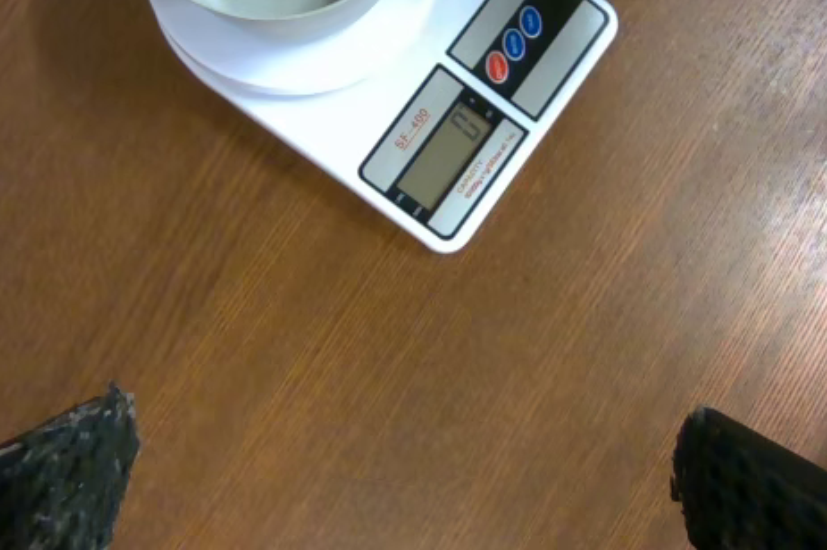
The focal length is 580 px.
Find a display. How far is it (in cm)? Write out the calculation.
Location: (443, 158)
Edge pixels: (412, 199), (476, 113)
Apparent size = √((476 − 412)² + (199 − 113)²) = 107 px
Real size ≈ 5.2 cm
Distance from the camera = focal length × real size / apparent size = 580 × 5.2 / 107 = 28.2 cm
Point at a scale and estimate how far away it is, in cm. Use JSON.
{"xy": [417, 100], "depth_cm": 27.9}
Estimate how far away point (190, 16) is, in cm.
26.5
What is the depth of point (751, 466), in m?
0.079
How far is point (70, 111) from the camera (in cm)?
30.1
